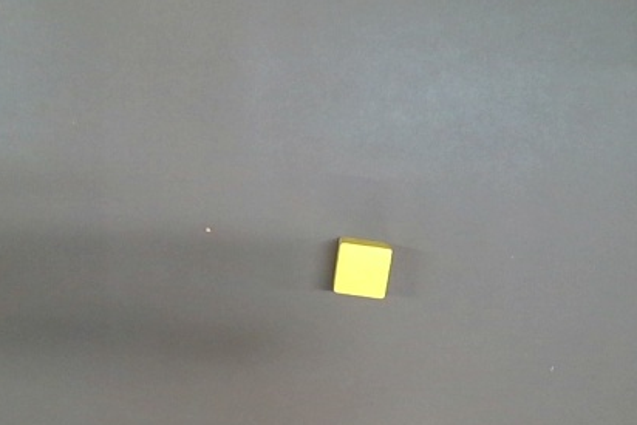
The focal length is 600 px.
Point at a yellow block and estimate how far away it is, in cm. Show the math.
Location: (362, 260)
Edges: (359, 296), (366, 241)
Size in pixels = √((366 - 359)² + (296 - 241)²) = 55 px
Physical size ≈ 5.3 cm
Distance = focal length × physical size / size in pixels = 600 × 5.3 / 55 = 57.8 cm
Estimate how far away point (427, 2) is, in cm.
55.1
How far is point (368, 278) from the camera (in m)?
0.57
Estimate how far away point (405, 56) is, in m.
0.56
